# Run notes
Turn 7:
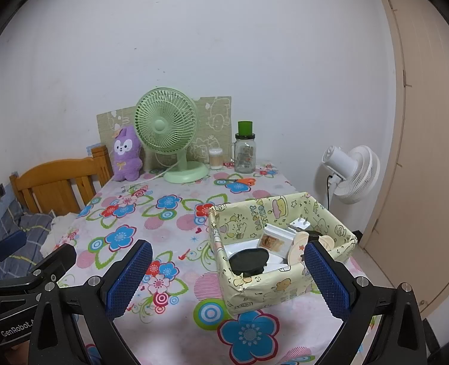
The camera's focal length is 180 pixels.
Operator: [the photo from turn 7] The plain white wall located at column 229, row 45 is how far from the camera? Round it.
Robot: Approximately 58 cm.
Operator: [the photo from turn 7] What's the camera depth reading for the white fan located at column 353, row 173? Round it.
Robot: The depth is 65 cm.
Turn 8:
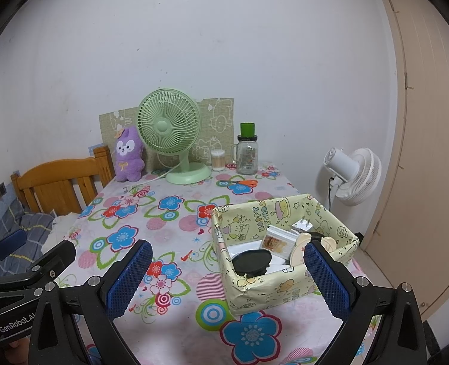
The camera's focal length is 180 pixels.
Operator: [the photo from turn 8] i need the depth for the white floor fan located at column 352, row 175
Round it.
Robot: It's roughly 66 cm from the lens.
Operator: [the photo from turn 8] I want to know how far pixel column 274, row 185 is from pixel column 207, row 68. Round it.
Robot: Best guess: 52 cm.
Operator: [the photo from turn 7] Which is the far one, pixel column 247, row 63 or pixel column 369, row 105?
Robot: Pixel column 369, row 105 is further away.
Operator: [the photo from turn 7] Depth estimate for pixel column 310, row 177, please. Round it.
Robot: The camera is 88 cm from pixel column 310, row 177.
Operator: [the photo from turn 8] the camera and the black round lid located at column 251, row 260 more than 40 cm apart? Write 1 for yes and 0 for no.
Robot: 0
